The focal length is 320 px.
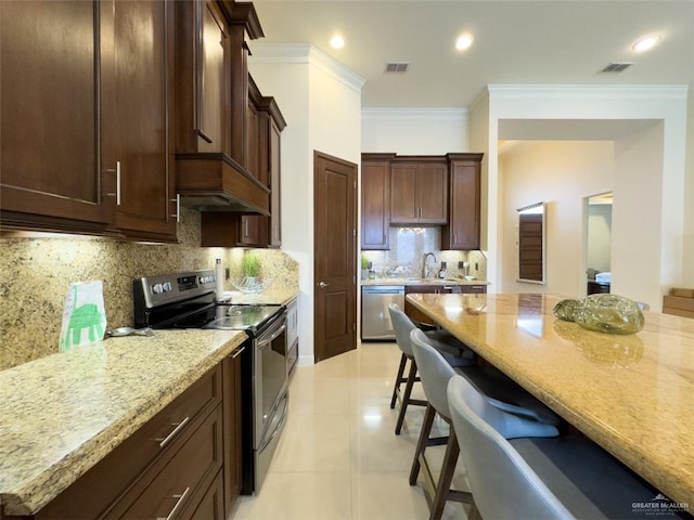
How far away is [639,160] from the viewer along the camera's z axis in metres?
4.56

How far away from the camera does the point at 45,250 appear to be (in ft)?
3.83

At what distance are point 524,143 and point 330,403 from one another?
691 cm

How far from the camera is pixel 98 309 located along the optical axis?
132cm

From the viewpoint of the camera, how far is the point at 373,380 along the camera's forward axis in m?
3.08

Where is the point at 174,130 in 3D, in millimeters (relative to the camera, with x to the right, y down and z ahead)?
(-794, -595, 1457)

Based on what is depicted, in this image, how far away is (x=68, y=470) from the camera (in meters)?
0.56

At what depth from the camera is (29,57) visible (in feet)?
2.56

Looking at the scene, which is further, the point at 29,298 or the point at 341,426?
the point at 341,426

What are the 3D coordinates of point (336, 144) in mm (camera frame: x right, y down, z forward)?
(-123, -1378, 3785)

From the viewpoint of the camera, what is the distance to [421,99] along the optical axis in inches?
178

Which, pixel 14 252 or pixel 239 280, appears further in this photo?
pixel 239 280

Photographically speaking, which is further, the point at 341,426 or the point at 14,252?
the point at 341,426

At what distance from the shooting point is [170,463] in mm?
952

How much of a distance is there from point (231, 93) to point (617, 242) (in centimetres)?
567

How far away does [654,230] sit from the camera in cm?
433

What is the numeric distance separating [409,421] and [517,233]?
6048 millimetres

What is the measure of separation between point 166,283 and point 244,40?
156 cm

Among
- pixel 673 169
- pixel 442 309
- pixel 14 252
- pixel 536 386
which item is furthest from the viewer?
pixel 673 169

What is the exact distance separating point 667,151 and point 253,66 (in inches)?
213

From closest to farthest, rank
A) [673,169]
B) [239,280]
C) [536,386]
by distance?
[536,386]
[239,280]
[673,169]

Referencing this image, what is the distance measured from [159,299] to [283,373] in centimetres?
96

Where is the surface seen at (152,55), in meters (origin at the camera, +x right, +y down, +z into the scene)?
(-0.81, -0.85, 1.31)
